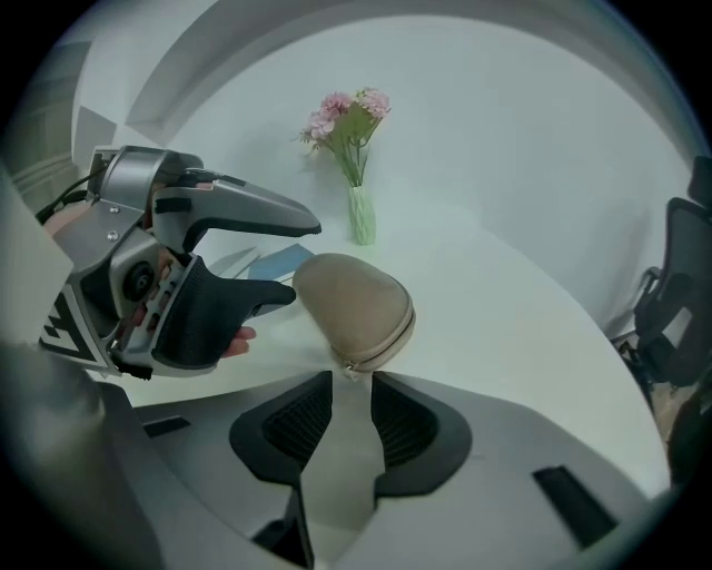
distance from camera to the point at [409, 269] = 24 cm
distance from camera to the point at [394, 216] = 39 cm
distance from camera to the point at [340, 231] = 44 cm
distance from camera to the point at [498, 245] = 25 cm
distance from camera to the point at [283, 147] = 33 cm
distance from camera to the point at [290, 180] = 38 cm
